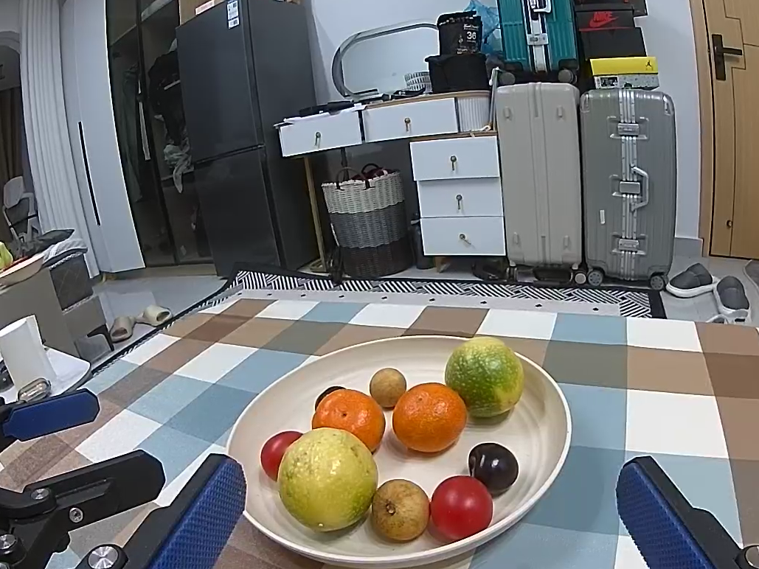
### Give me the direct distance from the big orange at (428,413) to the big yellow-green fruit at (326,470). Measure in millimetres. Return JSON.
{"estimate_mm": 76}

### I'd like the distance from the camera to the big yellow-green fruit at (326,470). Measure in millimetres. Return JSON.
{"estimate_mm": 202}

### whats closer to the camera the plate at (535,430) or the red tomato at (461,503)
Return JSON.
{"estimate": "red tomato"}

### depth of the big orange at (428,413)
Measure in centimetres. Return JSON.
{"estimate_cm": 25.8}

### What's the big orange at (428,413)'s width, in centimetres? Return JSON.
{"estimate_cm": 4.3}

